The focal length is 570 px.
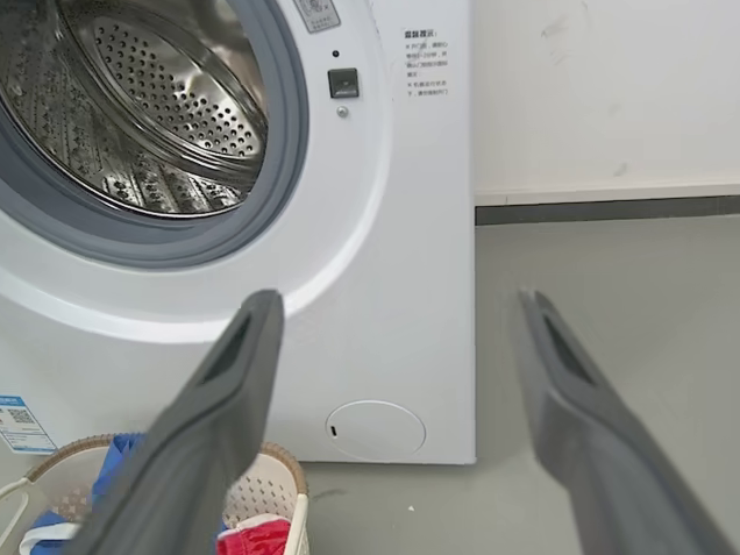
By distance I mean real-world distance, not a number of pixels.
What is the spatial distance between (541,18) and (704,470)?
2.336 ft

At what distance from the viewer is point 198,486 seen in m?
0.08

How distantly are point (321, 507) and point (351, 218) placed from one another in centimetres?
37.5

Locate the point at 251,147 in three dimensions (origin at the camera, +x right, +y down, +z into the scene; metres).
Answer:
(-0.179, -0.196, 0.873)

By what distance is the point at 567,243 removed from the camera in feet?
3.51

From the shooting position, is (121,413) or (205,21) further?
(205,21)

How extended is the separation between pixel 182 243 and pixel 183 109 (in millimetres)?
397

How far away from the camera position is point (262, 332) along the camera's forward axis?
10.0cm

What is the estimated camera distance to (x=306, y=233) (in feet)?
1.71

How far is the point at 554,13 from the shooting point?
92.0 cm

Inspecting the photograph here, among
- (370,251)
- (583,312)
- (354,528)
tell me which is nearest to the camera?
(370,251)

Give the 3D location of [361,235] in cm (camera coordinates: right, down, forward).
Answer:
(-0.8, -3.6, 50.0)

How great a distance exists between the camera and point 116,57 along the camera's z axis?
0.83m

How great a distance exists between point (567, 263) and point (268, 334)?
986 millimetres

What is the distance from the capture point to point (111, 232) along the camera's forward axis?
0.57 m

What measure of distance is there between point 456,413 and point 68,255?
428mm

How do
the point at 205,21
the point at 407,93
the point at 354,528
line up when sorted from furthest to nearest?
the point at 205,21, the point at 354,528, the point at 407,93

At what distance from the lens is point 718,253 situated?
0.99 m

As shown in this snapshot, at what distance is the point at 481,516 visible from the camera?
0.66 metres

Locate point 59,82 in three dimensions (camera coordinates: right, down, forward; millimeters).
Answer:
(-424, -267, 790)

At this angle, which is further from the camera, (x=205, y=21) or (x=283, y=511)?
(x=205, y=21)

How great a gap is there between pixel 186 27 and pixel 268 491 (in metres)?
0.61

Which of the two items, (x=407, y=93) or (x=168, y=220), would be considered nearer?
(x=407, y=93)
